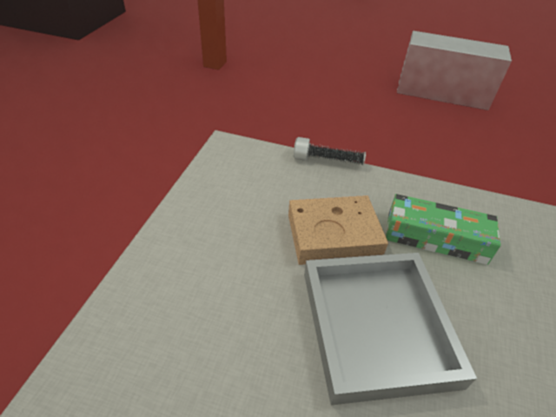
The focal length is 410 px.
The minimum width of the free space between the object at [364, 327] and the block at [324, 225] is 1.4 cm.
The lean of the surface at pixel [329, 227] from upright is 89°.
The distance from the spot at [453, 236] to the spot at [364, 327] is 15.1 cm.
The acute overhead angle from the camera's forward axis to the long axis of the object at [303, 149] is 81°.
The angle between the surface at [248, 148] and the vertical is 90°.
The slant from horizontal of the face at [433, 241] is 90°.
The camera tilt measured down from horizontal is 45°.
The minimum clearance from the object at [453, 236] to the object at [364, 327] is 3.0 cm.
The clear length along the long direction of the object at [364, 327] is 11.9 cm.
